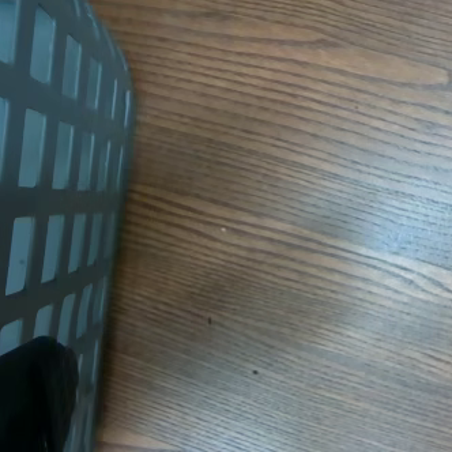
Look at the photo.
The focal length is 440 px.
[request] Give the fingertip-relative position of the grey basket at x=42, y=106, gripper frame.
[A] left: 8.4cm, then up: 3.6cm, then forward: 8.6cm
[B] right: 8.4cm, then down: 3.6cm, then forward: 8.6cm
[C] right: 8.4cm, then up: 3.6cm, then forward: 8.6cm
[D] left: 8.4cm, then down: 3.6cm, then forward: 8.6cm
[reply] A
